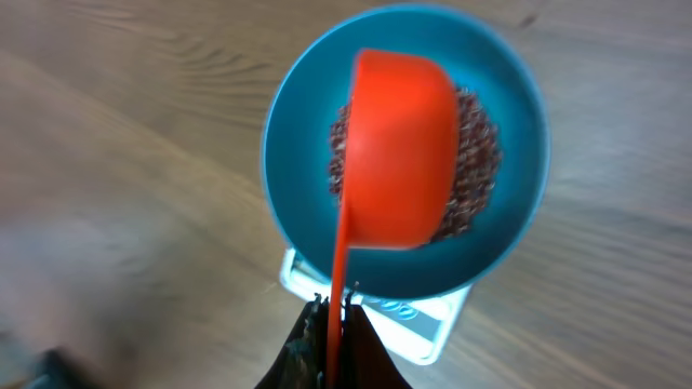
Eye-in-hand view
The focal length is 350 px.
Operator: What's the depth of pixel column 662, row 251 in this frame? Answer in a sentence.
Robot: Its depth is about 228 mm.
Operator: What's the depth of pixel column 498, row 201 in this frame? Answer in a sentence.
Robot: Its depth is about 218 mm.
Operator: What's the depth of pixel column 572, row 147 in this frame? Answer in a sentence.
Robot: Its depth is about 247 mm.
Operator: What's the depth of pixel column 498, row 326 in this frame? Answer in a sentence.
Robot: Its depth is about 269 mm.
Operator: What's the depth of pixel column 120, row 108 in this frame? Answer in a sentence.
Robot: Its depth is about 445 mm.
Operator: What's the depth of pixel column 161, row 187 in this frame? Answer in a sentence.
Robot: Its depth is about 417 mm.
